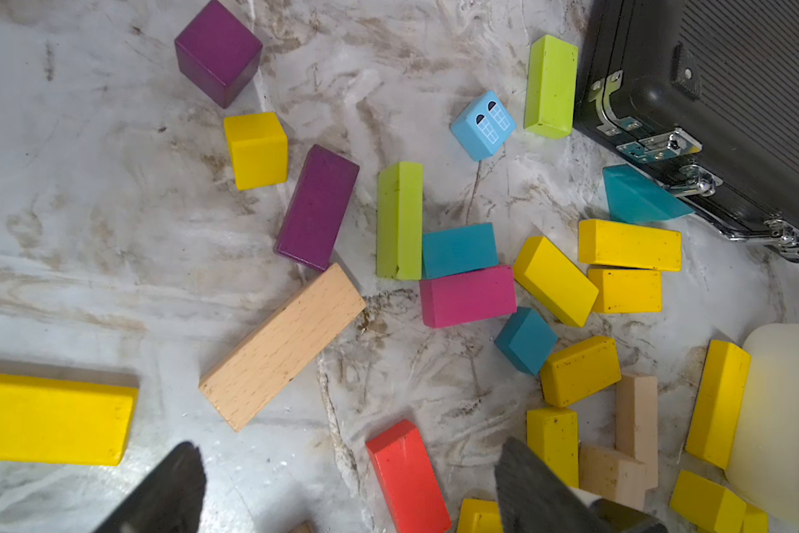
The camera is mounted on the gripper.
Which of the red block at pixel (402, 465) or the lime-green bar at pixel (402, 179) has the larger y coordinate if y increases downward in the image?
The red block
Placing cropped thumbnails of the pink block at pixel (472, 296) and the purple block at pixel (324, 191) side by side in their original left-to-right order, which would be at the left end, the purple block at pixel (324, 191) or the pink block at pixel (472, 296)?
The purple block
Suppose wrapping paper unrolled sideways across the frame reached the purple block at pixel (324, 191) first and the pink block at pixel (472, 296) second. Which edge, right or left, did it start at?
Left
